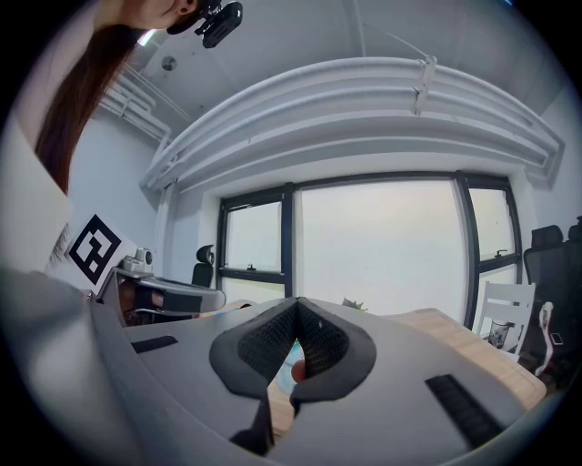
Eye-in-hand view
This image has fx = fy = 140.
Q1. Report the point-to-point distance between the surface at (248, 154) and the surface at (260, 144).
A1. They're about 18.8 cm apart.

Q2. From the viewpoint of this shot, is the surface at (308, 281) under 100 cm away? Answer yes or no.
A2. No.

Q3. Given the surface at (219, 253) and the surface at (424, 237), return the one closer to the camera.
A3. It's the surface at (424, 237).

Q4. depth from camera for the surface at (248, 154)
A4. I'd estimate 117.3 cm.

Q5. I want to know how far the surface at (260, 144) is from the camera.
A5. I'd say 105.5 cm.

Q6. how far is the surface at (424, 237) from the surface at (219, 253) in real life
A6. About 210.8 cm.

Q7. please estimate depth for the surface at (278, 166)
A7. 106.6 cm, roughly.

